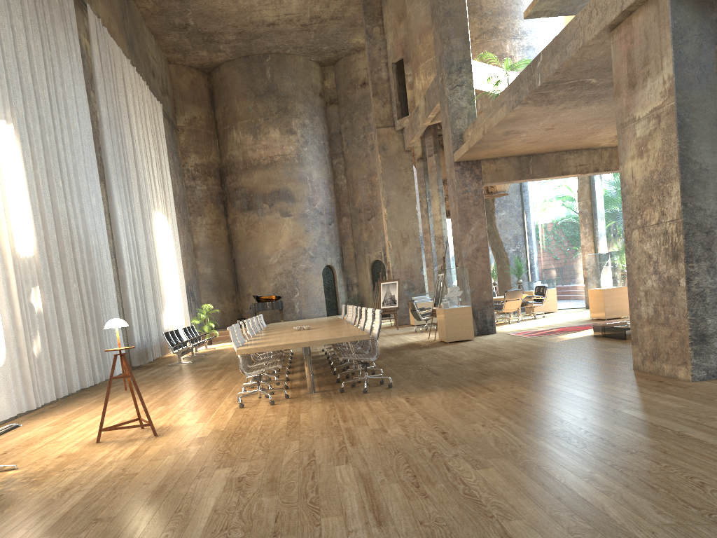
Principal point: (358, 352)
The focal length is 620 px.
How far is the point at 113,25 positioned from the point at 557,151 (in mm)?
12763

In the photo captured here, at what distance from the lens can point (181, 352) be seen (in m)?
15.0

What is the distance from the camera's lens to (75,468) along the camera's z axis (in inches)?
215

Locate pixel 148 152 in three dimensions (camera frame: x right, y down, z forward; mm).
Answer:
(-6514, -6185, 19050)

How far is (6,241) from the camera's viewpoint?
8918mm

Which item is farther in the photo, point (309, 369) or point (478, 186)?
point (478, 186)

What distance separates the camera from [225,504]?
13.2ft

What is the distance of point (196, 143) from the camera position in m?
26.4

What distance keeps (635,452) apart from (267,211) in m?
23.9

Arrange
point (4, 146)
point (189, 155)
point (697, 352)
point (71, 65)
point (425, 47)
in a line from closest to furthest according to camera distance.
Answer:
1. point (697, 352)
2. point (4, 146)
3. point (71, 65)
4. point (425, 47)
5. point (189, 155)

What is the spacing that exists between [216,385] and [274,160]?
1816 cm

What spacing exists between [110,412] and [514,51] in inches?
541

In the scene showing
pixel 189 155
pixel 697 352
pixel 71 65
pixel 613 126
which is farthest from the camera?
pixel 189 155

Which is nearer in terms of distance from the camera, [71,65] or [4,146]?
[4,146]

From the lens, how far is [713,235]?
20.0ft

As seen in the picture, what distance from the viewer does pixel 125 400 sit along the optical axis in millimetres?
9663

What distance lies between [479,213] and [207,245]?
52.9 ft

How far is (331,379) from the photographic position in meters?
9.41

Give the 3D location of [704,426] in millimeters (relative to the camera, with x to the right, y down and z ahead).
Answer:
(2576, 550, 4577)

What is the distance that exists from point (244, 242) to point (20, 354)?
18.6m

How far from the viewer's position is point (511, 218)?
796 inches

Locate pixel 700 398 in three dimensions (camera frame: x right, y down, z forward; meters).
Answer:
(3.03, 0.41, 5.45)

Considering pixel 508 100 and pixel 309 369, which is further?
pixel 508 100
